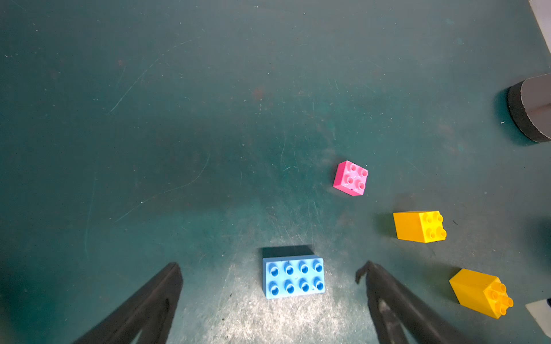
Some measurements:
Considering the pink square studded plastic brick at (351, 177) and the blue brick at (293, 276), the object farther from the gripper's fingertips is the pink square studded plastic brick.
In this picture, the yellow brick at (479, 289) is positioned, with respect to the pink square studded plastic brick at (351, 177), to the right.
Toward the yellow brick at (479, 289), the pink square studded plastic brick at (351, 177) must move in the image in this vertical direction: down.
